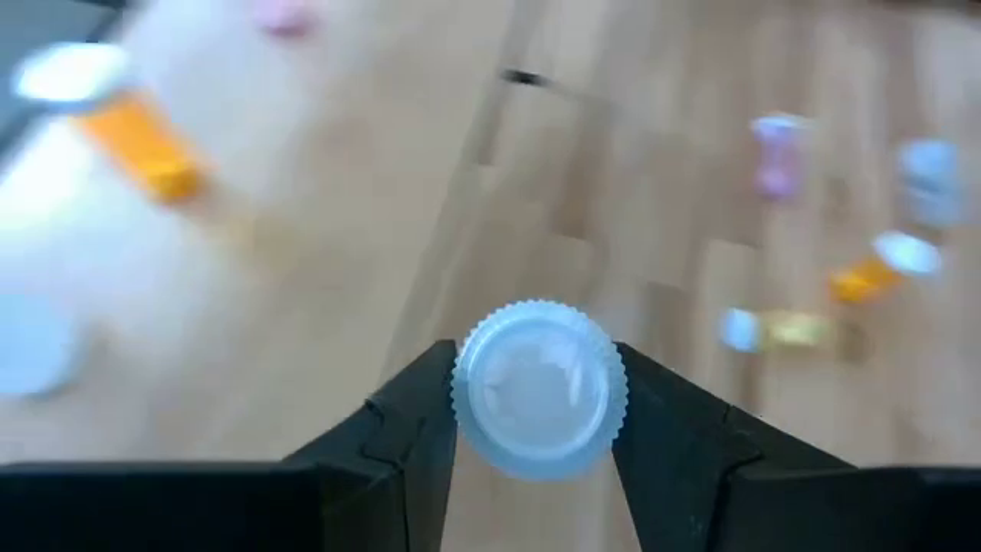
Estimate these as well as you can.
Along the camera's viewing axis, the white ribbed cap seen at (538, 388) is 8.4 cm out.
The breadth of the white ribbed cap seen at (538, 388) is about 3.1 cm.
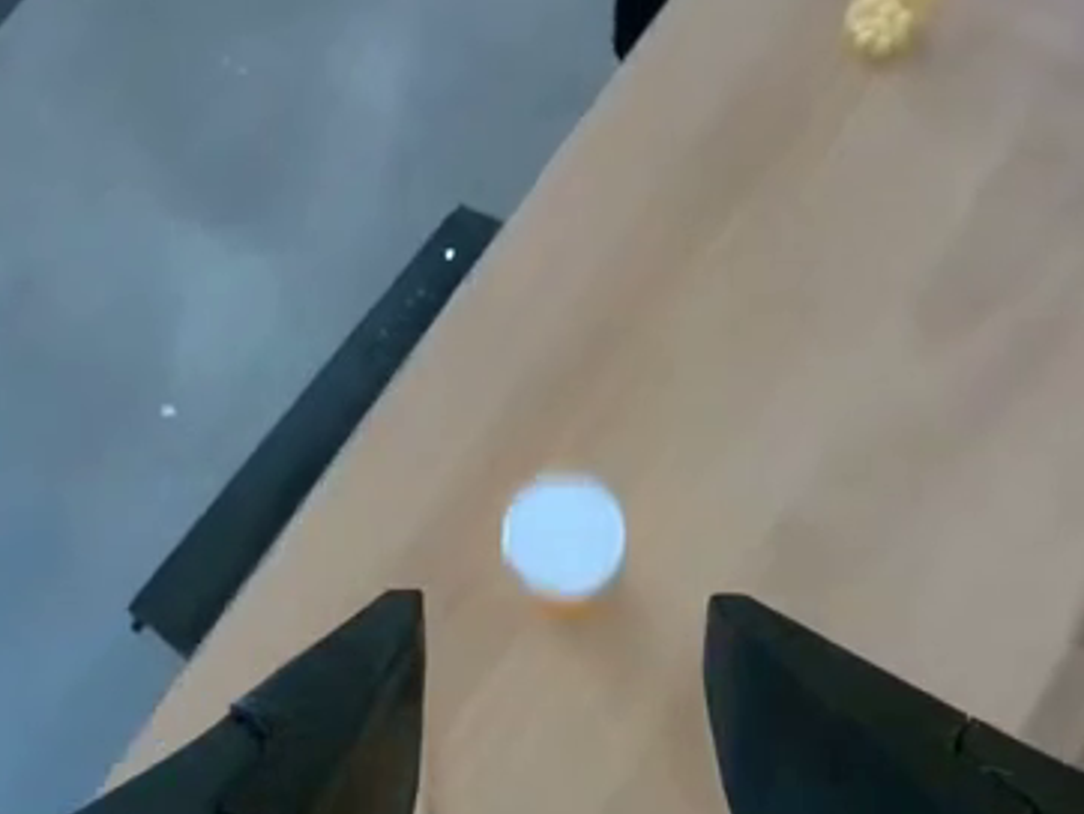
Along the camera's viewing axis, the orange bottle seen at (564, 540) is 21.1 cm out.
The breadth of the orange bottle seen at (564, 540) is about 2.7 cm.
